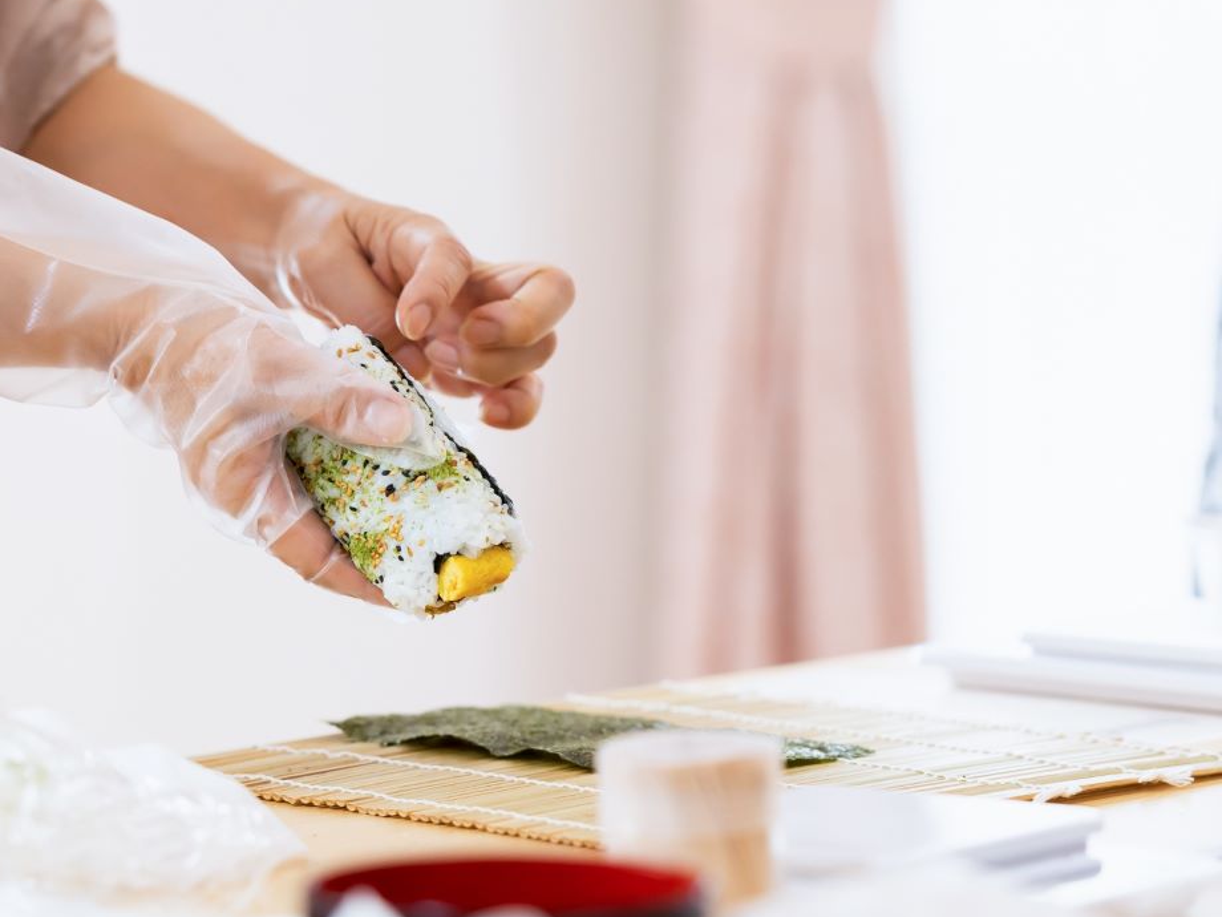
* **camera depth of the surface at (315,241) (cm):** 126.9
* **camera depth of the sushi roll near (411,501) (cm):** 101.1
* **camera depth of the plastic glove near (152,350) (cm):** 100.4
